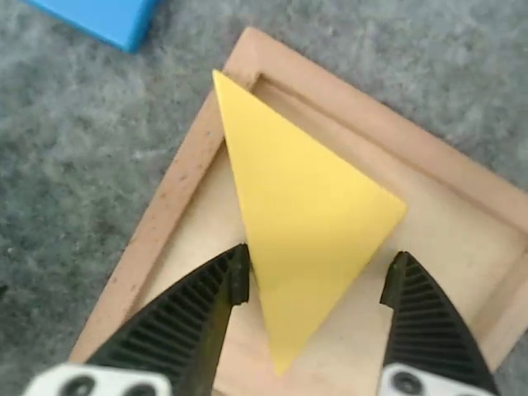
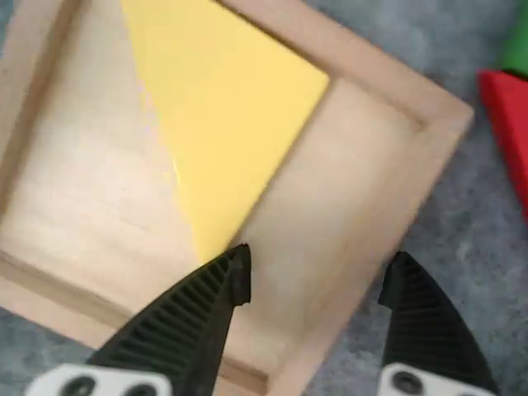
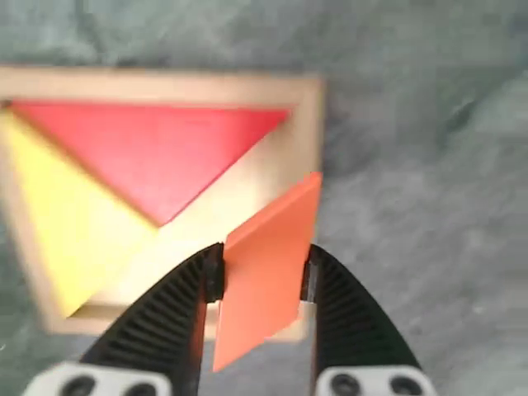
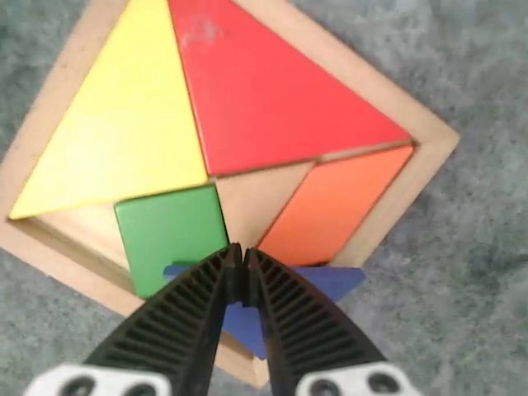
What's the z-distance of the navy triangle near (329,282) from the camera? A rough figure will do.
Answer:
Approximately 5 inches.
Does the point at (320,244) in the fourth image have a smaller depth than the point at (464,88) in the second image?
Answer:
No.
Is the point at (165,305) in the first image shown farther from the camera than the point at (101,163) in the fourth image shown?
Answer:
No.
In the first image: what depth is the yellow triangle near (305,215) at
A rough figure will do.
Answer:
Approximately 5 inches.
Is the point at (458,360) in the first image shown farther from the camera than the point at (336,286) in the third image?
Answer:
No.
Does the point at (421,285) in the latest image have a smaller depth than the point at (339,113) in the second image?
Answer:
No.
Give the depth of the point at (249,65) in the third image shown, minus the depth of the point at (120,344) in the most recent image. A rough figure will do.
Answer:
2 inches.
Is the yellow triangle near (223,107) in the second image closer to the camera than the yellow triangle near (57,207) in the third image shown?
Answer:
Yes.
